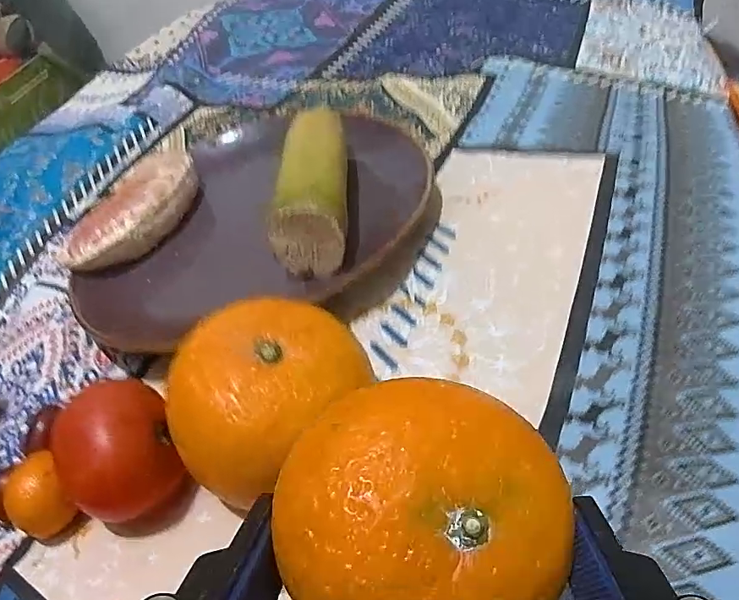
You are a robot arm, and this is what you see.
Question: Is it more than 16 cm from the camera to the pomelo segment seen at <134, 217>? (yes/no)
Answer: Yes.

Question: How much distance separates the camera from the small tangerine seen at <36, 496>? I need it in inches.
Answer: About 5.9 in from the camera.

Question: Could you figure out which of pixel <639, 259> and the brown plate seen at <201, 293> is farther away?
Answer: The brown plate seen at <201, 293> is the more distant one.

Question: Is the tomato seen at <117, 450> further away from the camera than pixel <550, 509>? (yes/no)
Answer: Yes.

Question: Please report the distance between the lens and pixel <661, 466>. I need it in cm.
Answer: Looks like 14.0 cm.

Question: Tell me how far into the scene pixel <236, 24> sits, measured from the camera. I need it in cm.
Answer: I'd say 49.2 cm.

